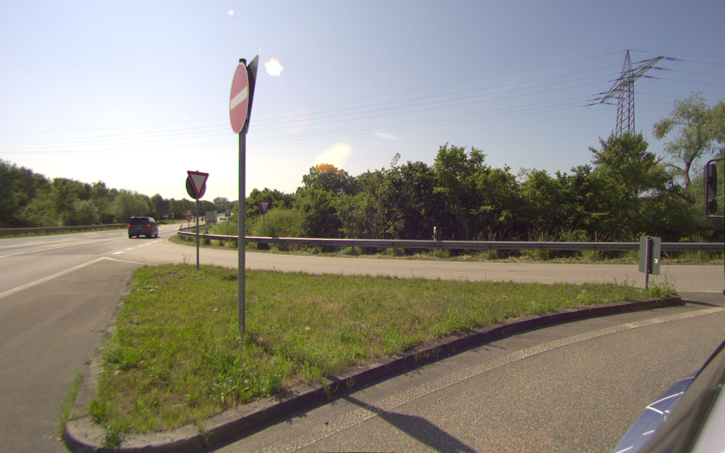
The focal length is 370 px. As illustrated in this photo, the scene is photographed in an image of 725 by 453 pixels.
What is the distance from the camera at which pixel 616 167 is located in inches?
1023

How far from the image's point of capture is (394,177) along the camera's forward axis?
2201 cm

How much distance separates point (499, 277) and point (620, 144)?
2133cm

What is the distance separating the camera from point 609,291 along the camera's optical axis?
7.20 m

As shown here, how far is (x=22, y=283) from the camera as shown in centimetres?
891

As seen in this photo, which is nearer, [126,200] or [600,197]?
[600,197]

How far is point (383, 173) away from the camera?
2448 centimetres

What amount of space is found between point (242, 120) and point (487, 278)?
26.8 feet

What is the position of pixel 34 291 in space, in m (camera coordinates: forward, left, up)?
(7.77, 6.70, -1.40)

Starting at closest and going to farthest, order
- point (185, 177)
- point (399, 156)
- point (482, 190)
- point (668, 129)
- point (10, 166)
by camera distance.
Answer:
1. point (185, 177)
2. point (399, 156)
3. point (482, 190)
4. point (668, 129)
5. point (10, 166)

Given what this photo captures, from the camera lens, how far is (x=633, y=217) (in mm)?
24881

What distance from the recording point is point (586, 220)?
21247 mm

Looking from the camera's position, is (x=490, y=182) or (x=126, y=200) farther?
(x=126, y=200)

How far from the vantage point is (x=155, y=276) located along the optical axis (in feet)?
29.9

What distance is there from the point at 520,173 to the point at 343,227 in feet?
42.3

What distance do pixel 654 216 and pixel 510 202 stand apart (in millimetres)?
11880

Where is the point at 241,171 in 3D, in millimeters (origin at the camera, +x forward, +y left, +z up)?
(4087, 1265, 534)

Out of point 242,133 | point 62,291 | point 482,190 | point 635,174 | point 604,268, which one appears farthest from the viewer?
point 635,174

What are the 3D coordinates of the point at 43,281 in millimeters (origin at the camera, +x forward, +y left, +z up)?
(9149, 7672, -1402)

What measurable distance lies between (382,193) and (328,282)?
14576 millimetres

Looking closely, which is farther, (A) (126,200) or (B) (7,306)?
(A) (126,200)

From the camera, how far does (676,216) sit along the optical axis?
2526 cm

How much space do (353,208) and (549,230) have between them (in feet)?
42.1
